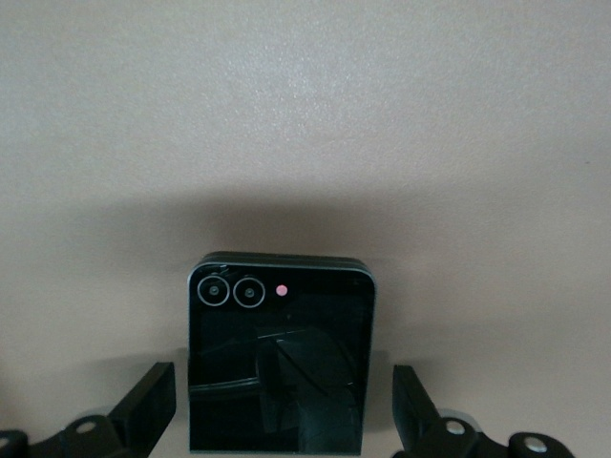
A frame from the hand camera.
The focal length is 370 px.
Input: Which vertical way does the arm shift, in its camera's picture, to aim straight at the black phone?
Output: up
